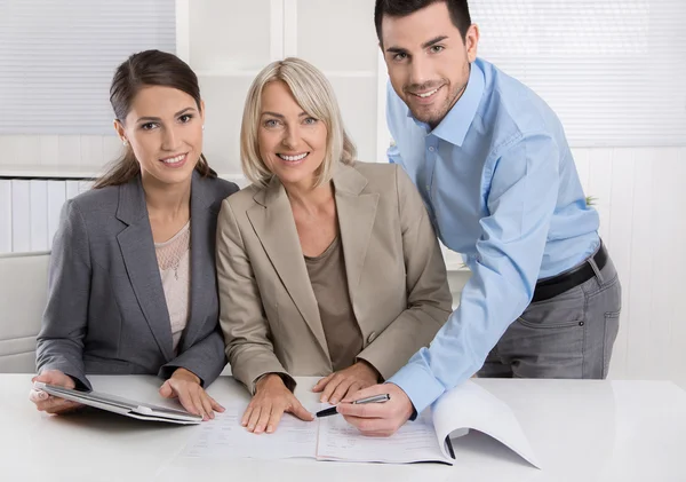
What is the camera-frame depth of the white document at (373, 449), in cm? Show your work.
Edge pixels: (315, 454), (454, 459)
True size across the view ≈ 26.0 cm
Apparent size = sqrt((454 - 315)^2 + (459 - 454)^2) = 139 px
Focal length ≈ 730 px
Distance = focal length * true size / apparent size = 730 * 26.0 / 139 = 136.5 cm
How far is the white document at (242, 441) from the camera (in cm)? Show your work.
Edge pixels: (197, 430), (317, 433)
True size across the view ≈ 22.9 cm
Apparent size = sqrt((317 - 197)^2 + (433 - 430)^2) = 120 px
Distance = focal length * true size / apparent size = 730 * 22.9 / 120 = 139.3 cm
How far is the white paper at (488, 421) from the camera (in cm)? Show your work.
Edge pixels: (433, 406), (540, 468)
True size across the view ≈ 23.2 cm
Apparent size = sqrt((540 - 433)^2 + (468 - 406)^2) = 124 px
Distance = focal length * true size / apparent size = 730 * 23.2 / 124 = 136.6 cm
